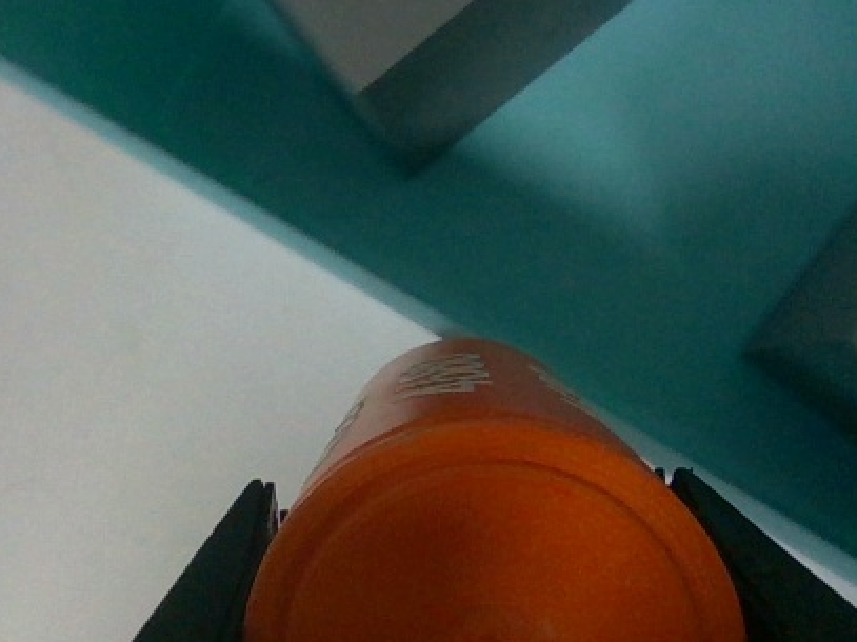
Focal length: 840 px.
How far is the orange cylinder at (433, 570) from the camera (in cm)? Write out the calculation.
Real size ≈ 4.2 cm
Edges: (260, 570), (727, 570)
Size in the image = 727 - 260 = 467 px
Distance from the camera = focal length * real size / size in the image = 840 * 4.2 / 467 = 7.6 cm
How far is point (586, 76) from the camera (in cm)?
26.3
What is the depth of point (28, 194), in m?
0.29
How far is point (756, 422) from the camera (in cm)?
24.2
